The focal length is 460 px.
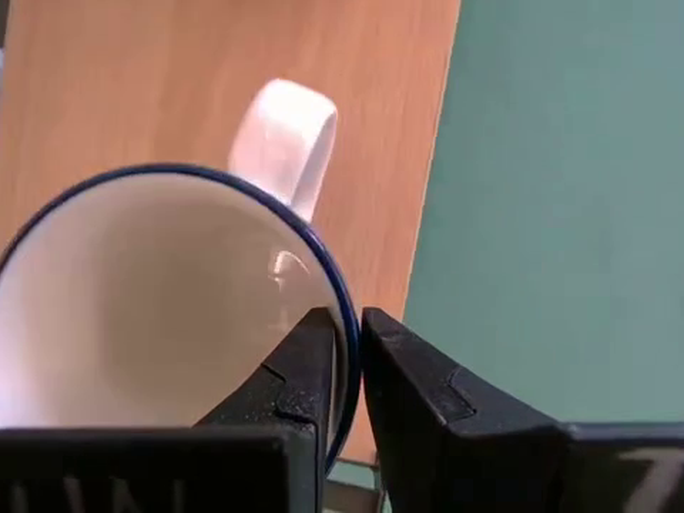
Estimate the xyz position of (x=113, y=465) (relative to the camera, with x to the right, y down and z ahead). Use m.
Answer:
(-0.017, 0.016, 0.033)

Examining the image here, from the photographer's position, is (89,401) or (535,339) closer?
(89,401)

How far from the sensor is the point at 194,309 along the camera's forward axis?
0.120 meters

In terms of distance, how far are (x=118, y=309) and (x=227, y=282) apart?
0.095 feet

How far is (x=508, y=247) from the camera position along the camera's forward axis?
1.108 feet

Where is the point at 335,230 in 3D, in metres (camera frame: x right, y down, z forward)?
(-0.003, -0.011, 0.195)

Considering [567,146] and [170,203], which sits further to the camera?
[567,146]

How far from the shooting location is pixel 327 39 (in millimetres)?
192

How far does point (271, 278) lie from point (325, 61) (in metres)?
0.116

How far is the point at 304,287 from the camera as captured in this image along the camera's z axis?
4.37 inches

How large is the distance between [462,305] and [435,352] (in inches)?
10.52

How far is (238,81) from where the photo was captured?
0.633ft

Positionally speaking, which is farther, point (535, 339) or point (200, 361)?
point (535, 339)

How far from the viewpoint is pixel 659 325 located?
333 mm

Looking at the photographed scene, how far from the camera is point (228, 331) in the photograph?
12.1cm

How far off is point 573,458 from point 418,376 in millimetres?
37

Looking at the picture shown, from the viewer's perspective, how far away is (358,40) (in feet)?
0.628
